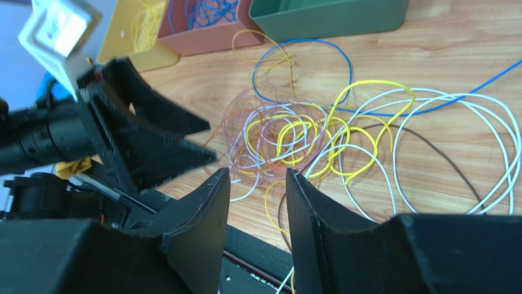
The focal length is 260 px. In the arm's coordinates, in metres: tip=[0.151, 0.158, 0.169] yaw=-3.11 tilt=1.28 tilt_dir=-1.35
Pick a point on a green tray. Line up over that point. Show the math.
Green tray: pixel (290, 19)
Going straight down, the gripper lands at: (339, 205)
Offset right in the image ≈ -0.020 m
Offset up in the image ≈ 0.221 m
Image right, in the arm's axes = (cos(yaw), sin(yaw)) = (cos(-3.11), sin(-3.11)) = (-1.000, -0.032)
Image up, in the arm's axes = (-sin(yaw), cos(yaw)) = (0.032, -1.000)
Move = offset right × image right + offset up × image up = -0.020 × (-1.000, -0.032) + 0.221 × (0.032, -1.000) = (0.027, -0.220) m
Goal = tip + move = (0.151, 0.158) + (0.027, -0.220) = (0.178, -0.062) m
Distance to move = √(0.027² + (-0.220)²) = 0.222 m
Lined up before the move (within 0.02 m)? 0.222 ≥ 0.02, so no
